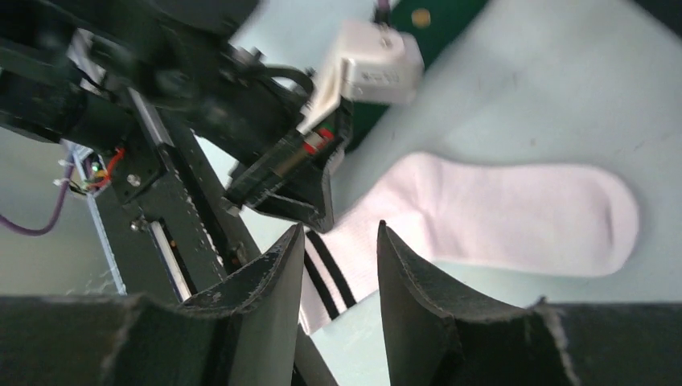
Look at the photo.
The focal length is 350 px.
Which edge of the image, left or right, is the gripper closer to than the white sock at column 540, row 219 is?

left

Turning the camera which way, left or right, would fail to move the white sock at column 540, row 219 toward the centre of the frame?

left

